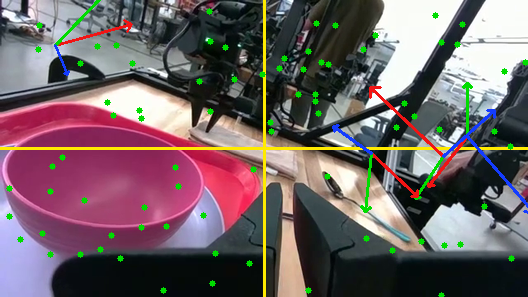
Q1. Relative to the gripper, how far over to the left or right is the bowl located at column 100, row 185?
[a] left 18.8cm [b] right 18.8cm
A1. [a] left 18.8cm

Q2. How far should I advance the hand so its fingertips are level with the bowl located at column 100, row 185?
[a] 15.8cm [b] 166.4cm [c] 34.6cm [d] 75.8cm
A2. [a] 15.8cm

